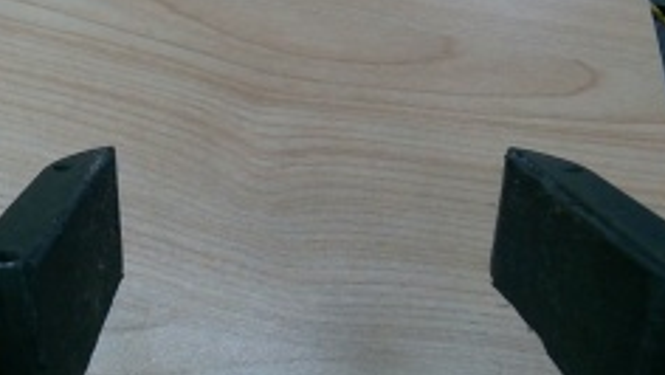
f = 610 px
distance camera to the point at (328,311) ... 14 centimetres
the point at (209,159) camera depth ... 15 centimetres
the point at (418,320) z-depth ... 15 centimetres
